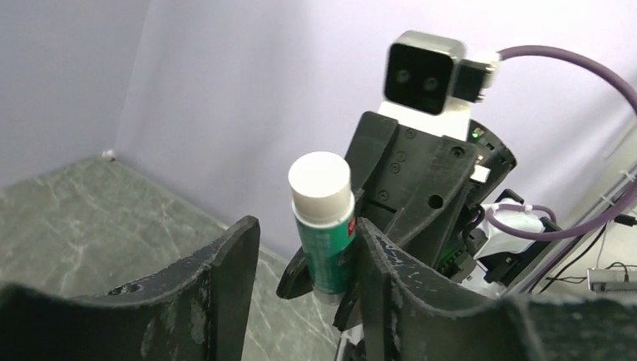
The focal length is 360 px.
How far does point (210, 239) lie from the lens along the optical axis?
812 millimetres

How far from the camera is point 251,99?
802mm

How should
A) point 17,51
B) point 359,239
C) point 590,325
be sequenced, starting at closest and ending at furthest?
point 590,325 → point 359,239 → point 17,51

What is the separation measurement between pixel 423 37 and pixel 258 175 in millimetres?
687

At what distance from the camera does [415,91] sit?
222 mm

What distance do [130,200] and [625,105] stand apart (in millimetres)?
1045

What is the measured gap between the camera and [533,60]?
69.1cm

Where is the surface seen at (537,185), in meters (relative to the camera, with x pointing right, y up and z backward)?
(0.479, -0.010, -0.776)

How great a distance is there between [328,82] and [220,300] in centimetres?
70.8

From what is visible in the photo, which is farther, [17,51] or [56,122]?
[56,122]

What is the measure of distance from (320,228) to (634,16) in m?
0.823

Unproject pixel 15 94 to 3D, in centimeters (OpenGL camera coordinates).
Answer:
(-51.3, 14.5, -60.4)

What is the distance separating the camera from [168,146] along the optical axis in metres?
0.891

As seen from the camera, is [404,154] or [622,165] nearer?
[404,154]

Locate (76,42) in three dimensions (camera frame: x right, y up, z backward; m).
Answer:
(-0.447, 0.255, -0.659)

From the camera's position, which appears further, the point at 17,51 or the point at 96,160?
the point at 96,160

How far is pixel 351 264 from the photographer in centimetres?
12.8

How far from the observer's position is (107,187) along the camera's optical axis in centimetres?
79.6

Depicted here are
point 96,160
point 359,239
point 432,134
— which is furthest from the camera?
point 96,160

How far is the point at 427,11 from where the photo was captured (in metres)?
0.677

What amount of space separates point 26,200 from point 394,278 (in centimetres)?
81.6

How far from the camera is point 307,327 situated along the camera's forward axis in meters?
0.735

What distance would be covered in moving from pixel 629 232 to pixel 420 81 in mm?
996
